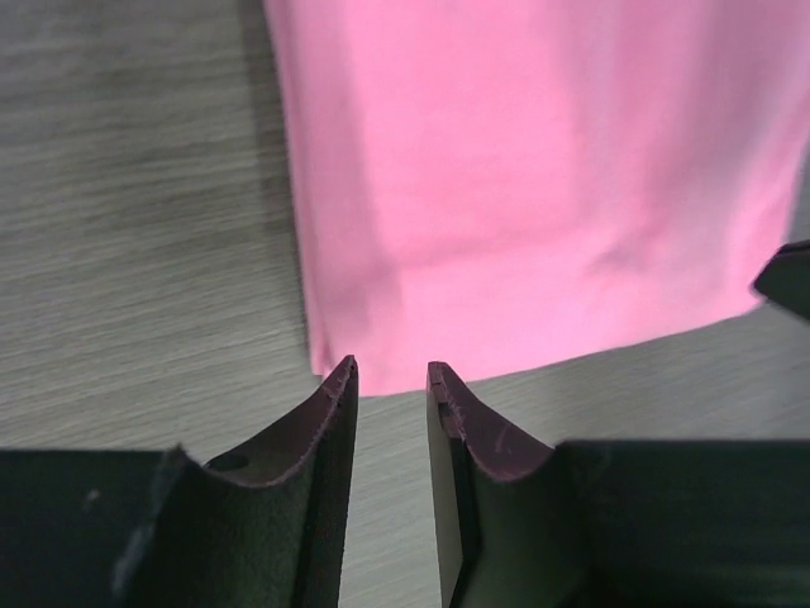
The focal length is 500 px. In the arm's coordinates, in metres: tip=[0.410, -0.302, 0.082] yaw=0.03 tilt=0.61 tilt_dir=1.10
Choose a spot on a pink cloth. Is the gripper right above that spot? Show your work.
Pink cloth: at (538, 183)
Spot straight below the gripper: (352, 306)
Offset right in the image: about 0.076 m
Offset up in the image: about 0.046 m
Image right, in the arm's axes = (cos(yaw), sin(yaw)) = (cos(0.03), sin(0.03)) = (1.000, 0.030)
Image up, in the arm's axes = (-sin(yaw), cos(yaw)) = (-0.030, 1.000)
Move = offset right * image right + offset up * image up = 0.076 * (1.000, 0.030) + 0.046 * (-0.030, 1.000) = (0.075, 0.048) m
Target = tip + move = (0.410, -0.302) + (0.075, 0.048) = (0.485, -0.254) m
Length of the move = sqrt(0.075^2 + 0.048^2) = 0.089 m
Lined up (within 0.02 m)? 0.089 >= 0.02, so no
